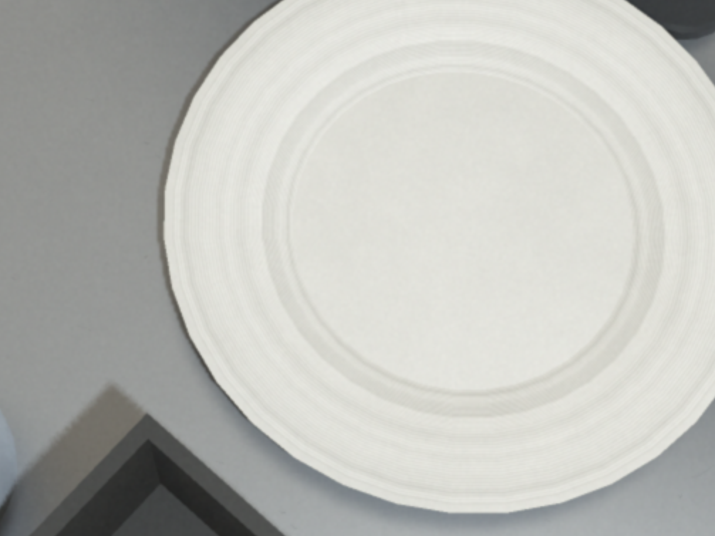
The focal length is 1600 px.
Input: Compared with the point at [206, 505], is the plate seen at [464, 232] closer to the camera? Format: JSON
Output: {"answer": false}
Input: Straight-line distance, the plate seen at [464, 232] to the point at [407, 202]? Give it in centimetres. Format: JSON
Output: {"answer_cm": 2.6}
Input: Along the viewing direction, how far away is the point at [212, 98]? Give it in centimetres. Format: JSON
Output: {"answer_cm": 64.3}
Input: What distance separates the point at [346, 407] from the camera? Give it in centimetres. Format: JSON
Output: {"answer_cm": 60.7}
Input: how far away is the point at [159, 312] from the camera in this shot
Give it in centimetres. Format: JSON
Output: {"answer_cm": 62.7}
